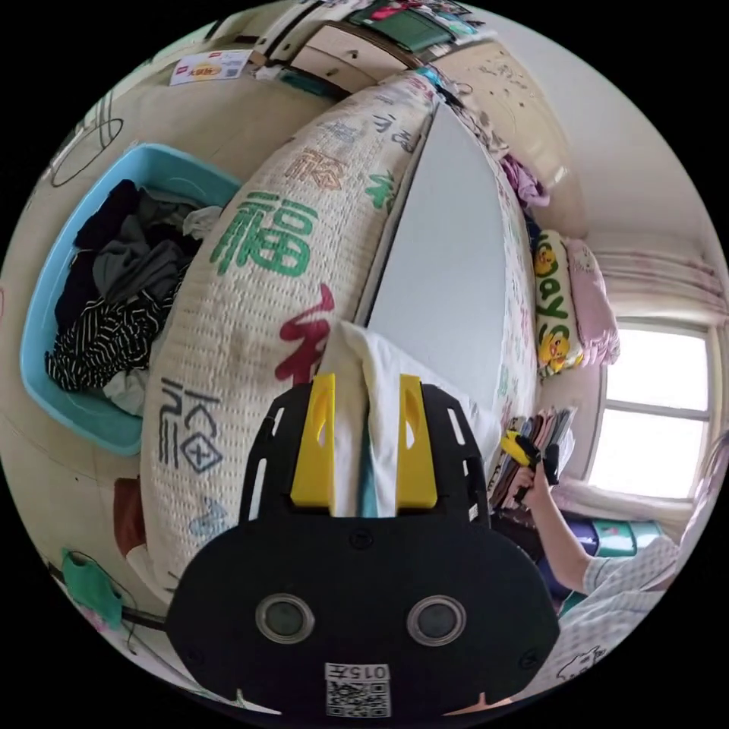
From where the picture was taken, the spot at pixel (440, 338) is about 27.6 centimeters away.
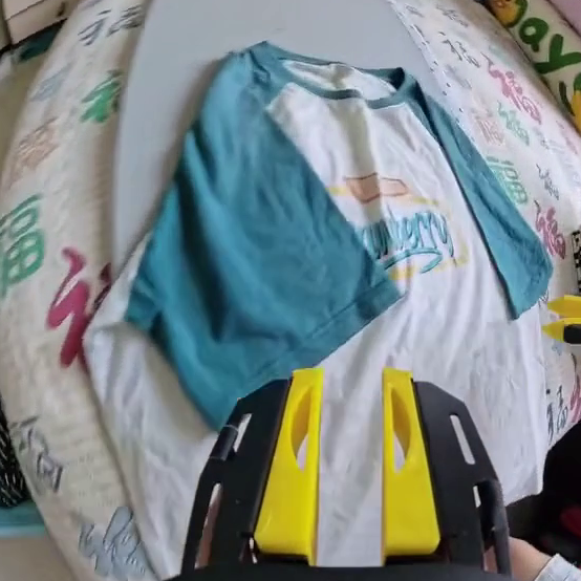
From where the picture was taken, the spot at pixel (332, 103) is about 29.4 centimeters away.
